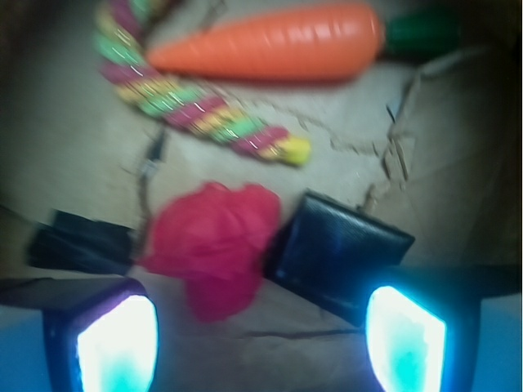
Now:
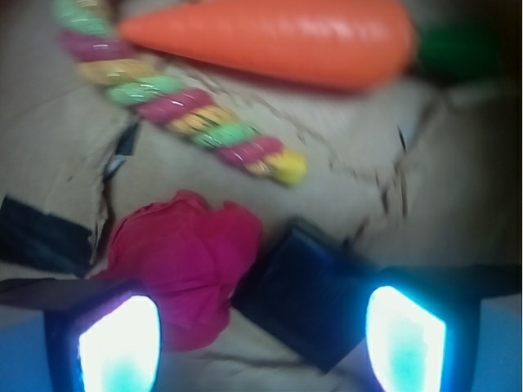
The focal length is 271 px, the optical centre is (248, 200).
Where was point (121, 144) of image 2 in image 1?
[154, 153]
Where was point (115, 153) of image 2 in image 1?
[149, 160]
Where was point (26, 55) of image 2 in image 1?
[64, 89]
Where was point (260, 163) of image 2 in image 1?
[271, 148]
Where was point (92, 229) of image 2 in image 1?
[133, 227]
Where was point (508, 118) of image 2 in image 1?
[479, 80]
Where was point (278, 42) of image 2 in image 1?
[273, 48]
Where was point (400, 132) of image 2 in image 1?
[388, 109]
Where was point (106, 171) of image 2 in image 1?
[142, 177]
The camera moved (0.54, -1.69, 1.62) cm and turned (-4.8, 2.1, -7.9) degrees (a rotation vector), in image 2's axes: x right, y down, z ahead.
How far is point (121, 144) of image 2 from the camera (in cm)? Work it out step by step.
Match in image 1: (154, 153)
Lens distortion: small
Without the rotation = (154, 153) rotated by (4.8, -2.1, 7.9) degrees = (150, 115)
Disparity in x = 150 - 121 = 29 px
Pixels from centre = 150 - 248 = -98 px
Depth = (focal length * move right - pixels from centre * move ahead) / disparity = (271 * 0.54 - (-98) * 1.62) / 29 = (146.34 - (-158.76)) / 29 = 305.1 / 29 = 10.5 cm
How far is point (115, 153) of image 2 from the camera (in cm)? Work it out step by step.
Match in image 1: (149, 160)
Lens distortion: small
Without the rotation = (149, 160) rotated by (4.8, -2.1, 7.9) degrees = (144, 121)
Disparity in y = 121 - 153 = -32 px
Pixels from centre = 121 - 200 = -79 px
Depth = (focal length * move down - pixels from centre * move ahead) / disparity = (271 * (-1.69) - (-79) * 1.62) / (-32) = (-457.99 - (-127.98)) / (-32) = -330.01 / (-32) = 10.3 cm
